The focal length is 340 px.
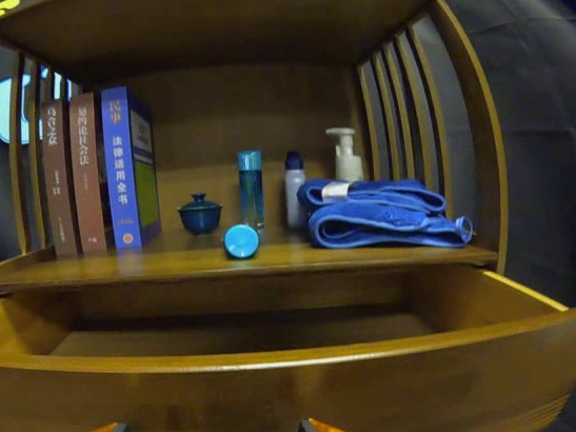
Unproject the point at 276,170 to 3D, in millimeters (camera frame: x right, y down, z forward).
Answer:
(-19, -98, 639)

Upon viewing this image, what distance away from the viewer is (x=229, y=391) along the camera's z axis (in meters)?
0.126

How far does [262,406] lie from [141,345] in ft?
0.906

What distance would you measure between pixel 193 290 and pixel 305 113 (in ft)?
1.436

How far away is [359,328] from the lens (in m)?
0.398

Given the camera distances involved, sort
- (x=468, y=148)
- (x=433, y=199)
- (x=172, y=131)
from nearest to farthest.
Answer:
(x=433, y=199) → (x=172, y=131) → (x=468, y=148)

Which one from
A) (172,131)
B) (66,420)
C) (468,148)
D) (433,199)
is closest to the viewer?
(66,420)

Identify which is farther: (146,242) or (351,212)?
(146,242)

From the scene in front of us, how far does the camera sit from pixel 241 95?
0.627 metres

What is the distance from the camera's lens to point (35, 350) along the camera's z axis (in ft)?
0.911

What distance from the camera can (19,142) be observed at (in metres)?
0.340

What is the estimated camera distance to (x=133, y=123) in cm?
45.9

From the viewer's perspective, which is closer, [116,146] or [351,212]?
[351,212]

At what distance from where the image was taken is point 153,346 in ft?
1.125

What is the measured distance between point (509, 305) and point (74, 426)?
1.169 ft

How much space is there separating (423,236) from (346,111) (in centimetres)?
40.2

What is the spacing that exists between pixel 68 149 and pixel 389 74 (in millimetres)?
513

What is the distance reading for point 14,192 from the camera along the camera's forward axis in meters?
0.332

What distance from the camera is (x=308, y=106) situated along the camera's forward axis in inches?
25.54

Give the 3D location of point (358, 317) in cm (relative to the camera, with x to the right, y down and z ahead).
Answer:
(9.6, 14.6, 42.6)

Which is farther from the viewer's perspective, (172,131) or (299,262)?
(172,131)

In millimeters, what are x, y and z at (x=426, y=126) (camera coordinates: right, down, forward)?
(202, -154, 455)

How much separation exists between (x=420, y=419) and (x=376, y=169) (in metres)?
0.549
